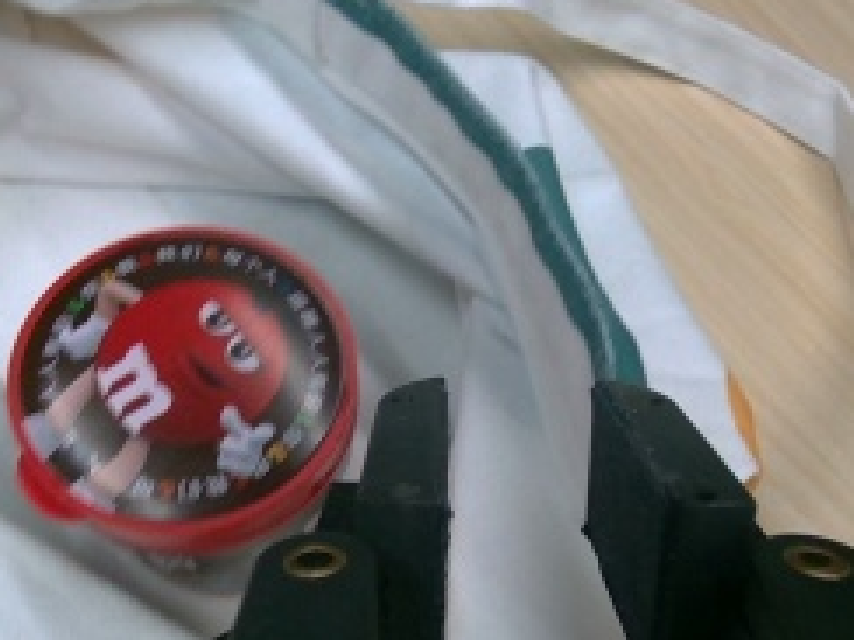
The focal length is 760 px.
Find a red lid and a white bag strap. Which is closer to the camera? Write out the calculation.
Red lid: pixel (183, 354), depth: about 14.2 cm
White bag strap: pixel (607, 12), depth: about 29.3 cm
Compare the depths: 14.2 < 29.3
Closer: red lid
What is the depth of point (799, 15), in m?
0.328
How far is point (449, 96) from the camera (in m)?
0.184
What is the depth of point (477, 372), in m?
0.188
